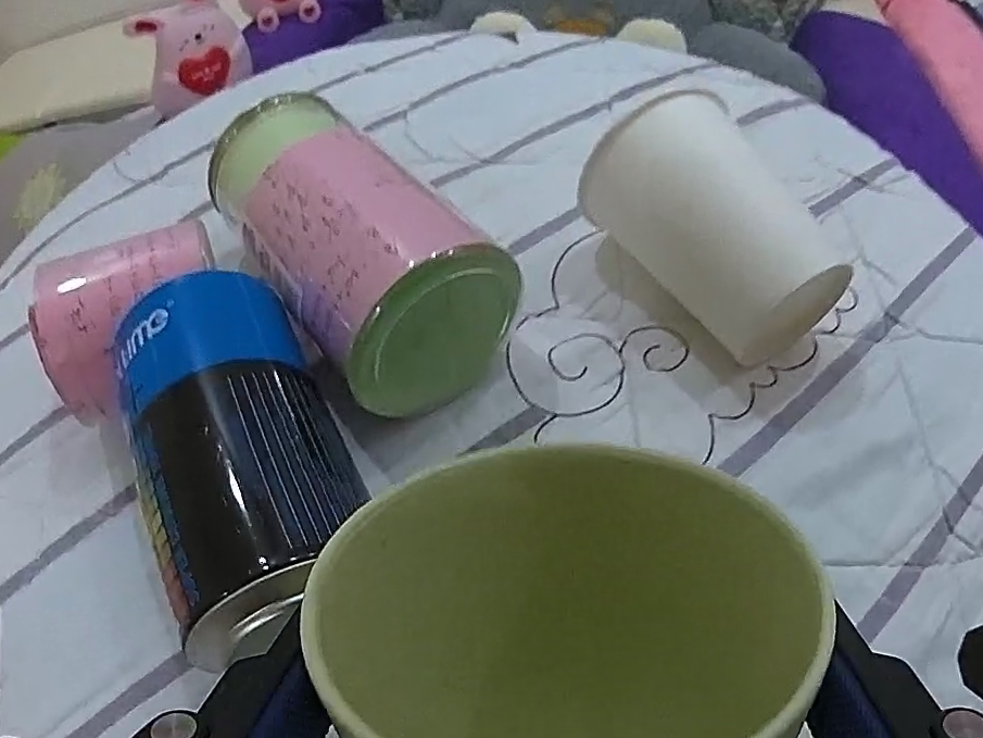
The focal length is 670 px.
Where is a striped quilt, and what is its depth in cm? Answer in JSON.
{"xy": [919, 438], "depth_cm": 21.9}
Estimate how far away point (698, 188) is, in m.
0.209
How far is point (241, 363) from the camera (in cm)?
16.7
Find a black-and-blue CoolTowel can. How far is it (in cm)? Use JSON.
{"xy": [250, 477], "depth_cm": 14.5}
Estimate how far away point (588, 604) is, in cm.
12.5
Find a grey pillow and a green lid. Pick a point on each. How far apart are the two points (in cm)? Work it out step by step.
Grey pillow: pixel (63, 163), depth ~ 76.1 cm
Green lid: pixel (425, 345), depth ~ 19.9 cm
Offset in the image plane ~ 81.1 cm
Depth offset = 76.1 - 19.9 = 56.2 cm
Distance = sqrt(offset in the image plane**2 + depth offset**2) = sqrt(81.1**2 + 56.2**2) = 98.7 cm
